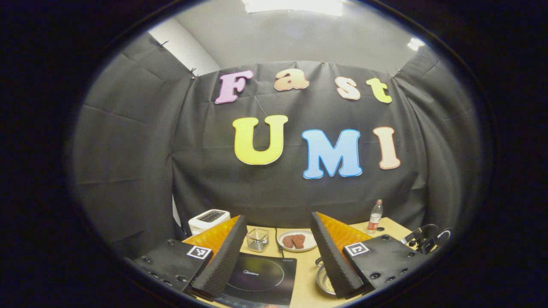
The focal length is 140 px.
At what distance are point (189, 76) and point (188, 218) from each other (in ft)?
4.770

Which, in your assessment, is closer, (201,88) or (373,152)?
(373,152)

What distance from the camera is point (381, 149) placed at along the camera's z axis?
693 mm

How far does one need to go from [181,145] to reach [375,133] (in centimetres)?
137.7

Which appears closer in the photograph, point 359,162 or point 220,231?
point 220,231

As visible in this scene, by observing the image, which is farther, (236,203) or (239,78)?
(239,78)

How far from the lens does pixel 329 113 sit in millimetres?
796

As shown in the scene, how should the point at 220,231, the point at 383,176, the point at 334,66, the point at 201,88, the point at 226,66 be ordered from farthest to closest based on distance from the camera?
the point at 226,66 > the point at 201,88 > the point at 334,66 > the point at 383,176 > the point at 220,231

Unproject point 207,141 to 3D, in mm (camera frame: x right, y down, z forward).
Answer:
(-459, -103, 861)

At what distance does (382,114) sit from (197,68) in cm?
216.0

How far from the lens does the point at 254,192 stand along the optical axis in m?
0.790

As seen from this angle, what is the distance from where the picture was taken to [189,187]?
2.726ft

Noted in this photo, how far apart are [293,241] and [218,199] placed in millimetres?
546

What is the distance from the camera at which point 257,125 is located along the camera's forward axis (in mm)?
847

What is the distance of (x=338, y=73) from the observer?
83.8cm

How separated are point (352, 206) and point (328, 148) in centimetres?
44.0

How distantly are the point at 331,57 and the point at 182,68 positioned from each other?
82.35 inches

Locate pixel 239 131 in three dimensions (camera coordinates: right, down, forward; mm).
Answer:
(-226, -168, 851)

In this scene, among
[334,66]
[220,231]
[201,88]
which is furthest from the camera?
[201,88]

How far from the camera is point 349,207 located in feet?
2.247

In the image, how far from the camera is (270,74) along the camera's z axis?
0.905 m

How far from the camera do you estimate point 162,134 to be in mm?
723

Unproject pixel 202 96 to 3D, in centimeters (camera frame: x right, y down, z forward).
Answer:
(-60.9, -56.0, 94.1)
